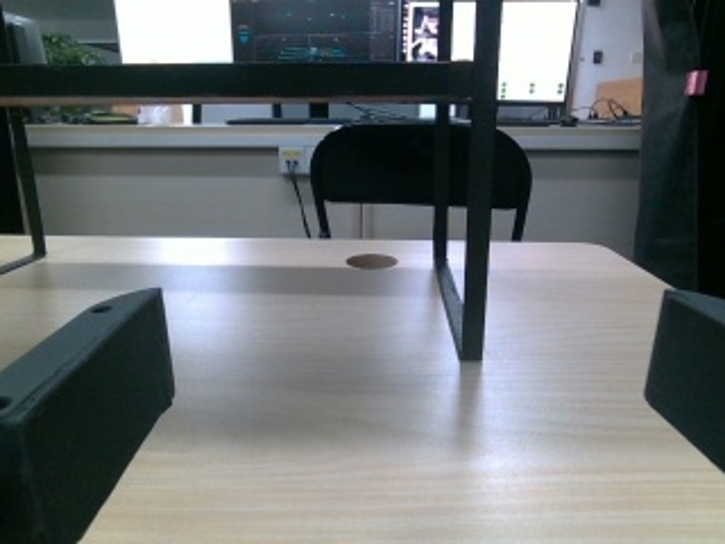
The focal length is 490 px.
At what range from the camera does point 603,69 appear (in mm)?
3623

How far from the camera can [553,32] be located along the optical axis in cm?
168.4

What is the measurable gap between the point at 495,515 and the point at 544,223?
4.796ft

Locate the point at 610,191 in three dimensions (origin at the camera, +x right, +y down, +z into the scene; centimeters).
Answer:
(77.1, -25.0, 152.6)

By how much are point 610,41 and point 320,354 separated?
13.315 ft

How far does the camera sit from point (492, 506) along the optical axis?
0.765ft

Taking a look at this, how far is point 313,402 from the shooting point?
0.322 meters

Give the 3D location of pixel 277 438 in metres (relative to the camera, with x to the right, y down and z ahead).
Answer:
(-0.049, 0.096, 0.284)

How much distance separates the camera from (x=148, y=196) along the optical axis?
5.259 ft

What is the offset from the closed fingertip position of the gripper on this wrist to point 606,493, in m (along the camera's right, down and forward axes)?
(0.110, 0.102, 0.128)

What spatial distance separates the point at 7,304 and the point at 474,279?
1.499 feet

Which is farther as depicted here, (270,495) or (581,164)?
(581,164)

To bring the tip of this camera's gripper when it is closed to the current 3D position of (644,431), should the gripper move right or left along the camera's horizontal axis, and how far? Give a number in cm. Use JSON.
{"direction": "right", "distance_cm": 15.8}

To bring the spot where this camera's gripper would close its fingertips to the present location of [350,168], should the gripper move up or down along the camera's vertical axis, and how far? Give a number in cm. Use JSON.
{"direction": "up", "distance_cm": 20.3}

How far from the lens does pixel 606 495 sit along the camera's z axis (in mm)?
239

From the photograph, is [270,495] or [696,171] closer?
[270,495]

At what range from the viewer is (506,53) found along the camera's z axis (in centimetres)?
173.4

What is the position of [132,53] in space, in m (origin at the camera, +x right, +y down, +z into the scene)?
(-1.907, -1.814, 4.069)

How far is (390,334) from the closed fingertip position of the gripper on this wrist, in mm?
318

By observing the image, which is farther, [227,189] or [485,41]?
[227,189]

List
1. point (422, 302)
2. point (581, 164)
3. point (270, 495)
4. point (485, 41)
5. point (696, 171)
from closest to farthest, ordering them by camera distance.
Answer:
point (270, 495), point (485, 41), point (422, 302), point (696, 171), point (581, 164)

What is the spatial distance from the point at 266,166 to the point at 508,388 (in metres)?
1.353

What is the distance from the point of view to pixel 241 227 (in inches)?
63.99

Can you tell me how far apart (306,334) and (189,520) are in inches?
8.32

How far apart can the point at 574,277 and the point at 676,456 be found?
1.112 ft

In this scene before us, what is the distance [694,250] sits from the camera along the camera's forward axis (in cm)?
119.0

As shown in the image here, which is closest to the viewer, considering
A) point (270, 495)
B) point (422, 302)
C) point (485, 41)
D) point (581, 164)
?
point (270, 495)
